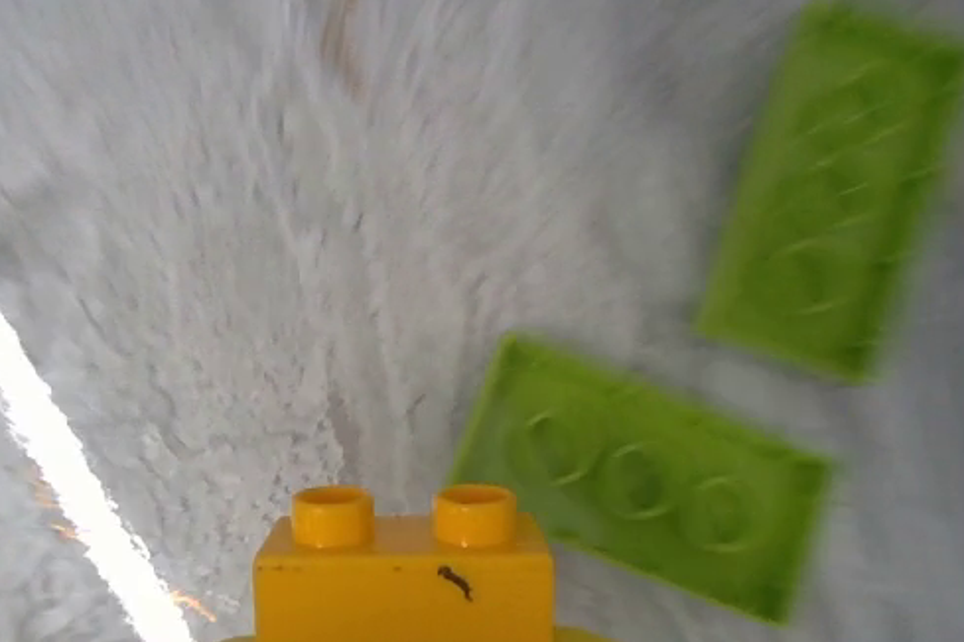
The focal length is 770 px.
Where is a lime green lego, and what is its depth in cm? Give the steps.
Location: (629, 473)
Edge pixels: (473, 411), (811, 541)
Size in pixels = √((811 − 473)² + (541 − 411)²) = 362 px
Physical size ≈ 6.7 cm
Depth = focal length × physical size / size in pixels = 770 × 6.7 / 362 = 14.3 cm
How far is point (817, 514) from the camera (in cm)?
14.3
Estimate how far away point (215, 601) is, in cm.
14.9
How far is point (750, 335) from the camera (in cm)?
13.6
